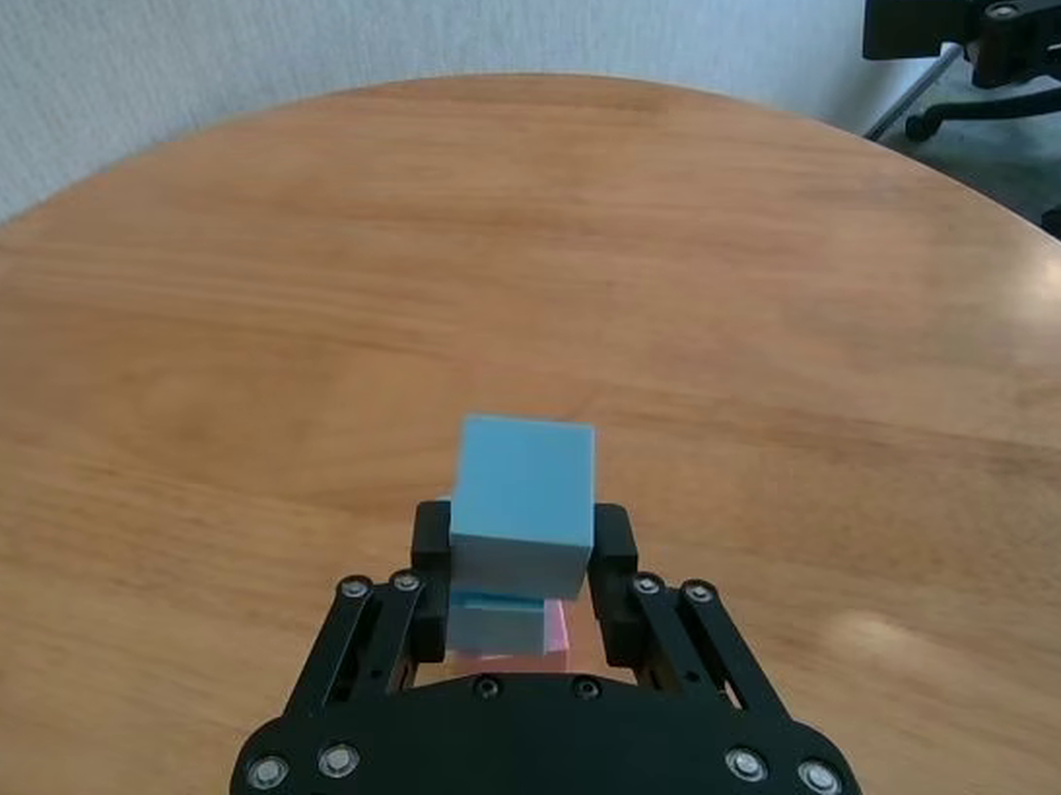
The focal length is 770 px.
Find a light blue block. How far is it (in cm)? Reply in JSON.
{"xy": [523, 502], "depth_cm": 16.1}
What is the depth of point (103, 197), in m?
0.42
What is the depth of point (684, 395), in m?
0.29
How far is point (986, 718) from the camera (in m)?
0.21
